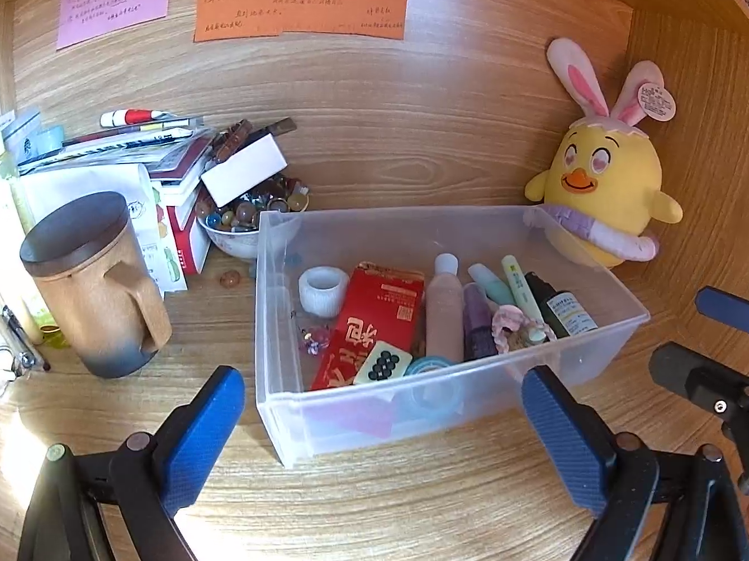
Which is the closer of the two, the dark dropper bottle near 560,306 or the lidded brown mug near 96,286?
the lidded brown mug
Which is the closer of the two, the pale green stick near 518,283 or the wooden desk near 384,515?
the wooden desk
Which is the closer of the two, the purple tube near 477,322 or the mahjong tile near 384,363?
the mahjong tile
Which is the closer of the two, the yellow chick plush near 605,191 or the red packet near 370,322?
the red packet
